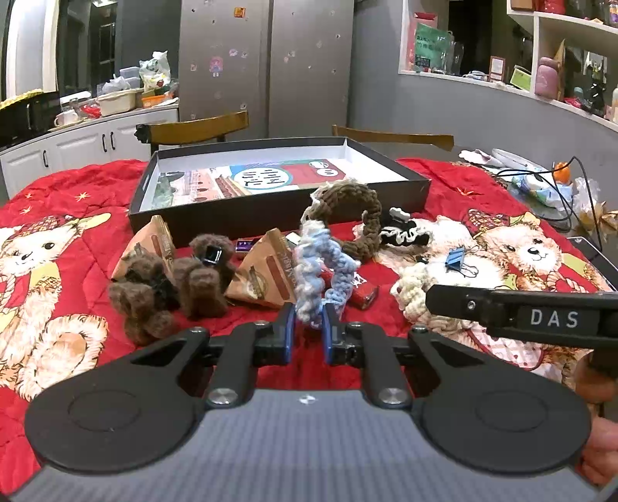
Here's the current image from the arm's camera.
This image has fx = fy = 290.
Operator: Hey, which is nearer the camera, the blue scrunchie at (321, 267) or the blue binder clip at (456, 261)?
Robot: the blue scrunchie
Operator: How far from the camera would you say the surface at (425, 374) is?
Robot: 7.4cm
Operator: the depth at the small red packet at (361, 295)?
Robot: 19.8cm
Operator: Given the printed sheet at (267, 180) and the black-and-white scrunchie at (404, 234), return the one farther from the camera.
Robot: the printed sheet
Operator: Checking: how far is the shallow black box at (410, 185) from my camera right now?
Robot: 30.9cm
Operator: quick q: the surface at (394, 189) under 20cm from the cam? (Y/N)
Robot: N
